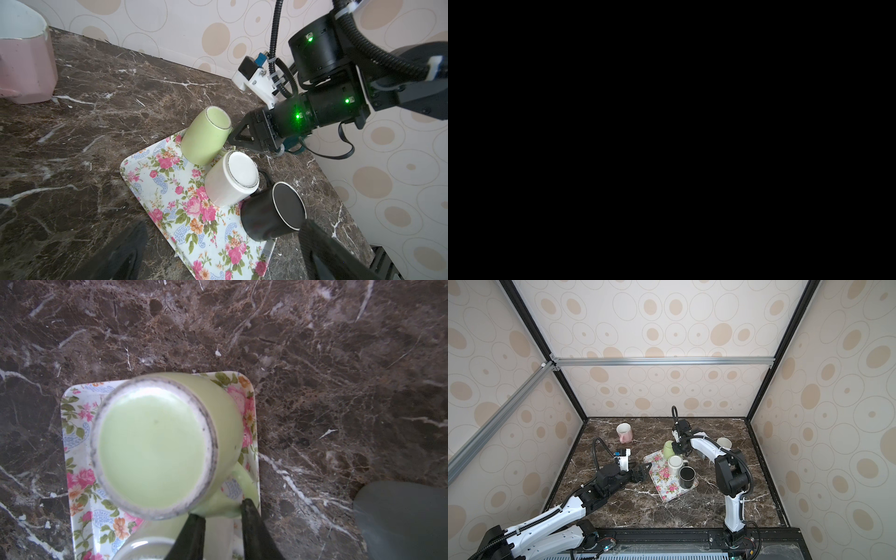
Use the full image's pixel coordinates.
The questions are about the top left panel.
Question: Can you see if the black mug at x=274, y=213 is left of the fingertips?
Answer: No.

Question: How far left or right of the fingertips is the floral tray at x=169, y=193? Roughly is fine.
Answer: Left by 9 centimeters.

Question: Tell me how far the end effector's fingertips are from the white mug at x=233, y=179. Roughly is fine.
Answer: 17 centimeters.

